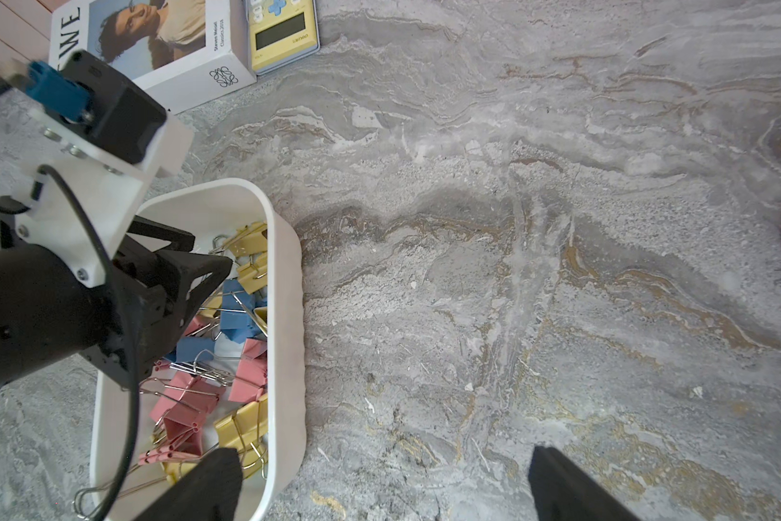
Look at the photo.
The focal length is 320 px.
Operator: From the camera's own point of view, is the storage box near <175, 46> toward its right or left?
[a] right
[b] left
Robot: b
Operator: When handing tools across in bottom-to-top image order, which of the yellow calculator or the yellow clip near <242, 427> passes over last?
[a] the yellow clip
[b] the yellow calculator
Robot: b
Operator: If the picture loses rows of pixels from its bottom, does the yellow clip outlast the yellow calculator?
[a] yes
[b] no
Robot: b
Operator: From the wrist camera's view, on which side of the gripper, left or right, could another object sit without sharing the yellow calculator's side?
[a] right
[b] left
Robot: a
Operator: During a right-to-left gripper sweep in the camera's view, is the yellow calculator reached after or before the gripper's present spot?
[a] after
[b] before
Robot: a
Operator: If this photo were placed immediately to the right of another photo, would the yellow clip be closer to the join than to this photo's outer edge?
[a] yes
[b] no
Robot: a
